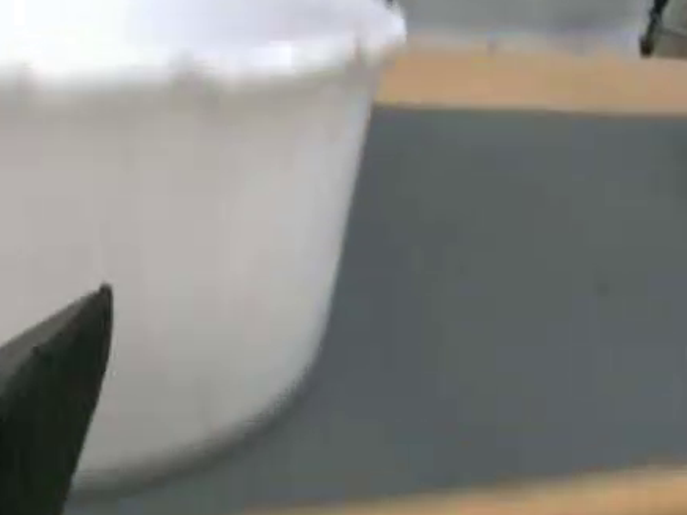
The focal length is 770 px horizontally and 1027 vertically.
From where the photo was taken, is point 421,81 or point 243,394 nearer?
point 243,394

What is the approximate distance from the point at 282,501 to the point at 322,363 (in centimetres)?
6.5

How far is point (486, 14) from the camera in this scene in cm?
342.8

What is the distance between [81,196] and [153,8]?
0.186m

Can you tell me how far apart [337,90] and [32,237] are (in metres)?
0.093

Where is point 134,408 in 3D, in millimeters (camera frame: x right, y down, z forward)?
(-63, 35, 231)

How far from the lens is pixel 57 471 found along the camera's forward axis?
110 millimetres

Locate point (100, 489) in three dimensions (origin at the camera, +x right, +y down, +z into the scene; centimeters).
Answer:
(-7.5, 5.3, 23.1)

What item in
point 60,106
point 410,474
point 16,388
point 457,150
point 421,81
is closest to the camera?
point 16,388

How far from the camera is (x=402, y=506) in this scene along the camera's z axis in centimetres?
24.0

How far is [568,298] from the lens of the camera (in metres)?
0.358

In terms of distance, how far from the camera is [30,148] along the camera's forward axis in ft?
0.618

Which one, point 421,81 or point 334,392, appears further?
point 421,81

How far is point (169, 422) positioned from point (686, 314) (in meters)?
0.244

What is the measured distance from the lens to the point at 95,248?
0.205 m

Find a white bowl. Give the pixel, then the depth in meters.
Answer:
(13, 191), 0.193 meters

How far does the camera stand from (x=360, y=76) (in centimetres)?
24.1

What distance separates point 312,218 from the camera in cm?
25.0
